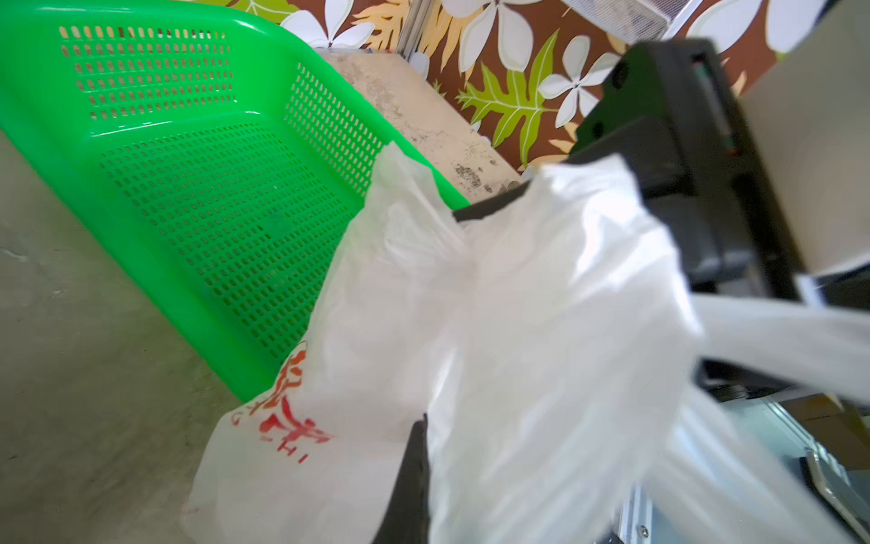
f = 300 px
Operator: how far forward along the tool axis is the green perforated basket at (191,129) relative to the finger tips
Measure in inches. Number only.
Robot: 11.8
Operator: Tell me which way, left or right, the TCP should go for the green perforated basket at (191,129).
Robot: left
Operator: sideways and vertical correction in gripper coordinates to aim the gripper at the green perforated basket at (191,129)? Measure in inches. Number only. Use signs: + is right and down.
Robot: -10.3, -2.5
